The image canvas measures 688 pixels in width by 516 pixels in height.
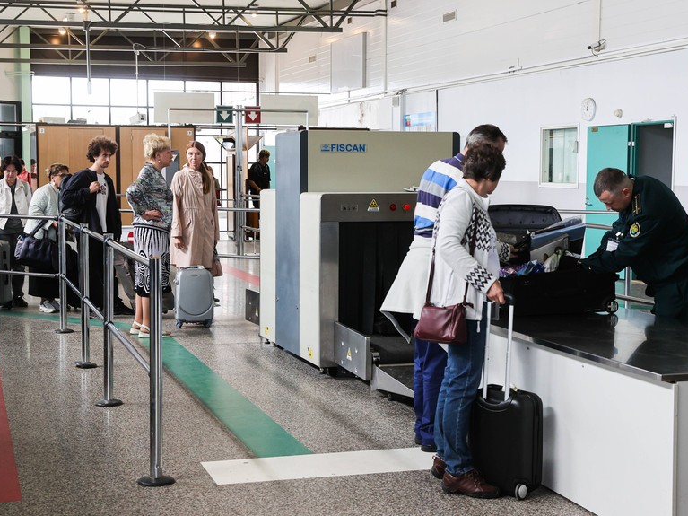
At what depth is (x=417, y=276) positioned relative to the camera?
4371 millimetres

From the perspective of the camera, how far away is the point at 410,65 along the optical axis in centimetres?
1847

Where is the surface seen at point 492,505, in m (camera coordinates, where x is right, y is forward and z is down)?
(0.62, 3.75, 1.03)

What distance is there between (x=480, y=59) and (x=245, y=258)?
6843 mm

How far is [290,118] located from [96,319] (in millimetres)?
9218

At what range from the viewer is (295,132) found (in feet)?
21.1

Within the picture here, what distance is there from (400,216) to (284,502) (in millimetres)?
2656

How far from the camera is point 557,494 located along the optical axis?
3.87 metres

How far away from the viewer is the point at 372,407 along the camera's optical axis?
5356 millimetres

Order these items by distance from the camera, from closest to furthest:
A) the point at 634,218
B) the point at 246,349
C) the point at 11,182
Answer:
the point at 634,218 → the point at 246,349 → the point at 11,182

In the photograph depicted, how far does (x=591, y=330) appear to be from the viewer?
416 centimetres

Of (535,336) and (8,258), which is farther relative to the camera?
(8,258)

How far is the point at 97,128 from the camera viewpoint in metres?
14.8

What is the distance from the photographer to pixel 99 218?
8.16 metres

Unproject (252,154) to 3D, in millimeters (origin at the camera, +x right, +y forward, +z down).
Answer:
(-2887, 28184, -3255)

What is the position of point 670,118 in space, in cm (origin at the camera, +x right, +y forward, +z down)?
(407, 1124, -175)

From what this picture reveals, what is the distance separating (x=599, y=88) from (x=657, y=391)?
9.97 meters

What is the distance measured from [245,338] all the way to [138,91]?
21524 millimetres

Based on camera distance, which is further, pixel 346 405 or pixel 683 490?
pixel 346 405

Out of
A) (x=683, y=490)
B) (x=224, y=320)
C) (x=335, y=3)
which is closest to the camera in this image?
(x=683, y=490)

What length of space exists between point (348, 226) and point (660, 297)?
2096mm

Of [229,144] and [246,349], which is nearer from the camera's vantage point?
[246,349]

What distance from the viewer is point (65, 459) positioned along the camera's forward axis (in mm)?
4303
